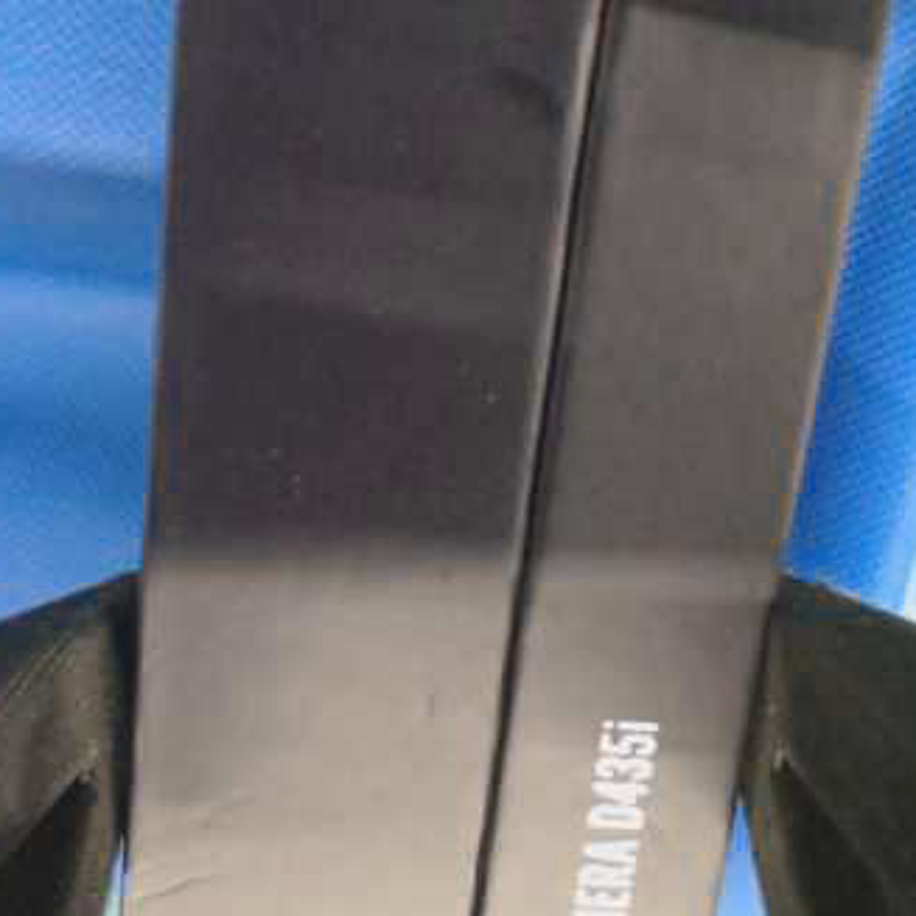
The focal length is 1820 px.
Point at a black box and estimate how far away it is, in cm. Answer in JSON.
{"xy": [379, 648], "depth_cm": 13.8}
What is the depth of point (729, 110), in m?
0.125
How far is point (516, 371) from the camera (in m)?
0.130
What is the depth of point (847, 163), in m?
0.128
